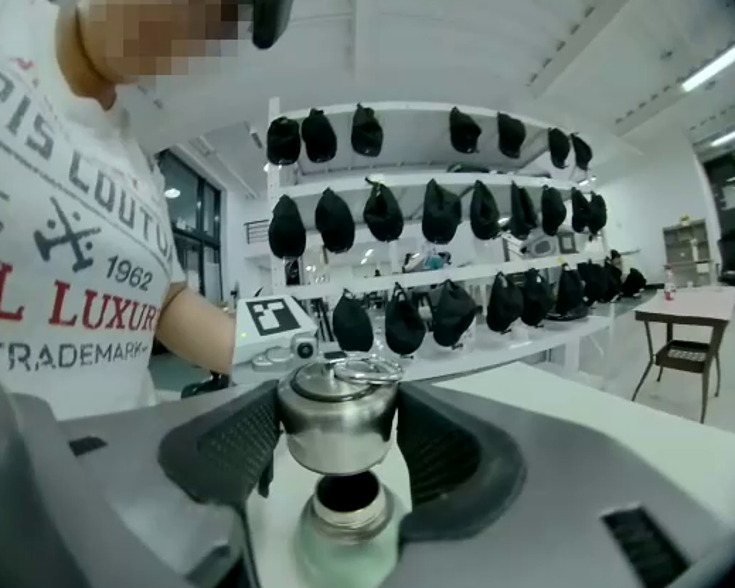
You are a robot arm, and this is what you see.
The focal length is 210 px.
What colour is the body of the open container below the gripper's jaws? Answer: Pale green
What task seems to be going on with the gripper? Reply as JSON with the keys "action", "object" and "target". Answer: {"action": "placing on or lifting off", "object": "metal lid with a ring on top", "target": "open-mouthed container"}
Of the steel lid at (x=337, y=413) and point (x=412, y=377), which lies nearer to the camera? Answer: The steel lid at (x=337, y=413)
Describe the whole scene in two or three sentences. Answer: A gripper's dark jaws hold a shiny metal object with a ring on top, just above an open-mouthed container on a pale surface. A person in a printed white T-shirt stands on the left, with their face blurred out. Behind them, a white rack holds rows of black, bag-like coverings in a bright room with white walls.
